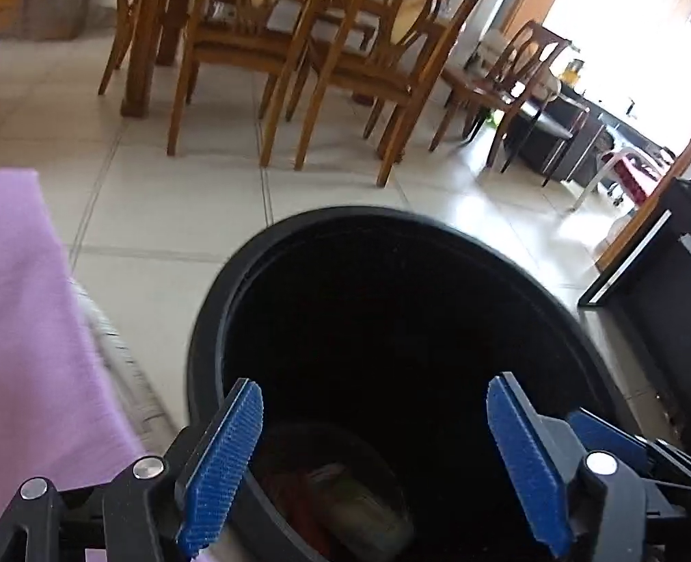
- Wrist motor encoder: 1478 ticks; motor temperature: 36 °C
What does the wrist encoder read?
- The wrist encoder reads 1478 ticks.
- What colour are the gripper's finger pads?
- The gripper's finger pads are blue.
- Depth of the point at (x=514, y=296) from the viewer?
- 0.32 m
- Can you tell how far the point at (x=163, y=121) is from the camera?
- 1.75 m
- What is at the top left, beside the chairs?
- It is a wooden table with thick legs.
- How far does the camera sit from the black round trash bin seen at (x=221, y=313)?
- 0.19 m
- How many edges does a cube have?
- A cube has 12 edges.
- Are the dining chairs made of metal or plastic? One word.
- Wood.
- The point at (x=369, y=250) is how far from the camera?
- 0.30 m
